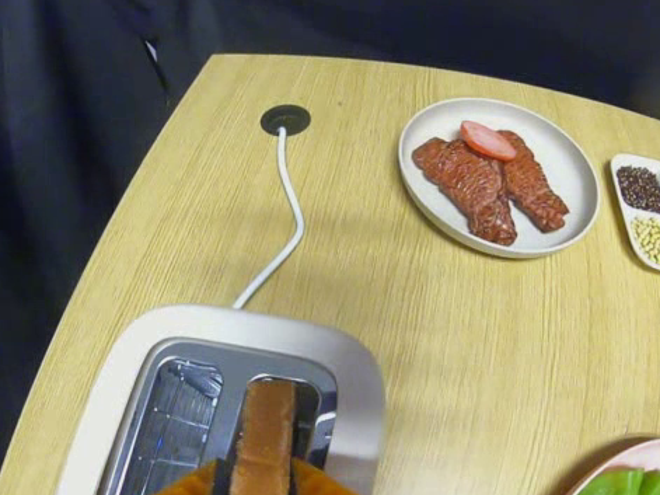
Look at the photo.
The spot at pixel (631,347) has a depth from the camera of 34 centimeters.
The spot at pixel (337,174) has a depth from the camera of 47 centimeters.
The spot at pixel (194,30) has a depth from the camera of 77 centimeters.
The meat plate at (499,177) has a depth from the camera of 41 centimeters.
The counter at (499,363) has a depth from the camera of 35 centimeters.
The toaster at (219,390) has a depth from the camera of 19 centimeters.
